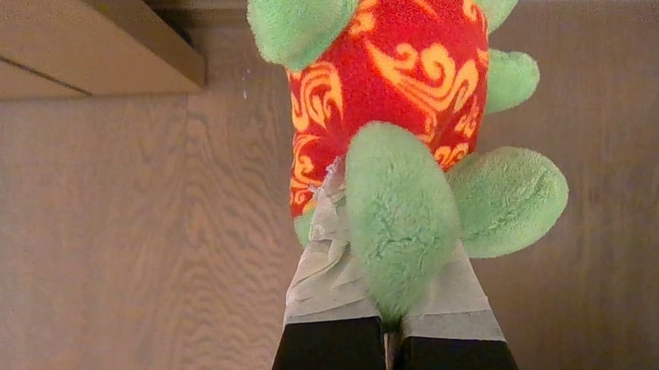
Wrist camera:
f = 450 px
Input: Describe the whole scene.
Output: A gripper with pale, tape-like wrapping on its fingers holds a soft green plush toy by one of its rounded parts. The toy's body is covered in red fabric with yellow-orange swirl patterns. Below it is a brown wood-grain surface, with a brown box-like or furniture edge at the upper left.
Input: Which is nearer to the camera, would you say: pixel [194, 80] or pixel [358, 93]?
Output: pixel [358, 93]
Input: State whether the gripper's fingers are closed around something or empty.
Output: Closed around something
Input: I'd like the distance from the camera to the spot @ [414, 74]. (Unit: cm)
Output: 11.6 cm
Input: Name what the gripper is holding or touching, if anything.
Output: A green part of a plush toy
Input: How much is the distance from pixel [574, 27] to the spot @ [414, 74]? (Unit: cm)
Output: 57.7 cm
